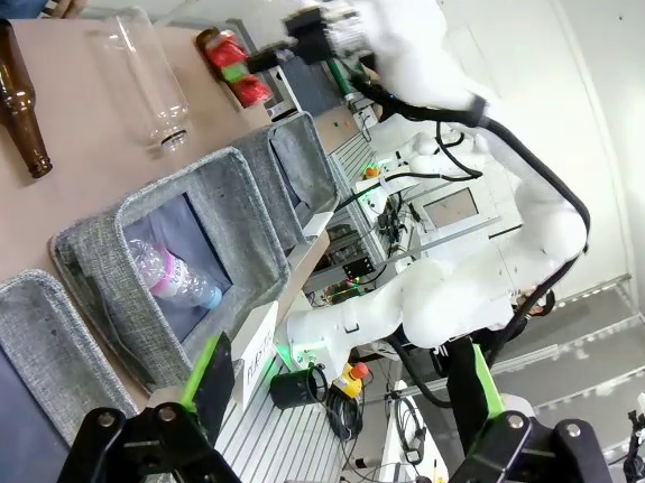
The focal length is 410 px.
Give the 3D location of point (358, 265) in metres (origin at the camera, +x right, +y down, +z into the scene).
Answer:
(0.189, 0.123, 2.132)

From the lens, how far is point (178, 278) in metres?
0.464

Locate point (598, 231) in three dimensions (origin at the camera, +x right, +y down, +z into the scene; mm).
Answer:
(2461, -103, 3052)

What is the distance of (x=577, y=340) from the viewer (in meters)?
3.101

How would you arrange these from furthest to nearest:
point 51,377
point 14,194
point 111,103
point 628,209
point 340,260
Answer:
point 628,209
point 340,260
point 111,103
point 14,194
point 51,377

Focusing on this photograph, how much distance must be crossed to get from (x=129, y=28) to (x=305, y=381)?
2.562ft

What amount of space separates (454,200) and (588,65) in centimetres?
162.0

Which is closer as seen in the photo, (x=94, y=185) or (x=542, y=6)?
(x=94, y=185)

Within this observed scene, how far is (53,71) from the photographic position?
1.362ft

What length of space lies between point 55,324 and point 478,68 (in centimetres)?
318.7

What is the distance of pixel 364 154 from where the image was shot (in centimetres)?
252.5

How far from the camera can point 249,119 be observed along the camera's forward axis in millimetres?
885

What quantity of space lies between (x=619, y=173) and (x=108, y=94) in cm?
359.0

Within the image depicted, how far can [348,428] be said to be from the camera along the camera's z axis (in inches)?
40.77

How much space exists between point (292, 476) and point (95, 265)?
68.2cm

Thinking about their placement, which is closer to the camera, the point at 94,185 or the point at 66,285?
the point at 66,285

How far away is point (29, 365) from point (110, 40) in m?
0.503

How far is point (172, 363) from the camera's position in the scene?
369 millimetres

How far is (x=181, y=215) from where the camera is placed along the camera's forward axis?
1.867 feet

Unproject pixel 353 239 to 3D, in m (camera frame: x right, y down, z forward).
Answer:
(0.160, -0.012, 2.072)

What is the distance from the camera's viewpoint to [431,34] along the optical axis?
54.6 cm

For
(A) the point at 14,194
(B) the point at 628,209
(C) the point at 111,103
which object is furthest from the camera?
(B) the point at 628,209

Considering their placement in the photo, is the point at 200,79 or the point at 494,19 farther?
the point at 494,19
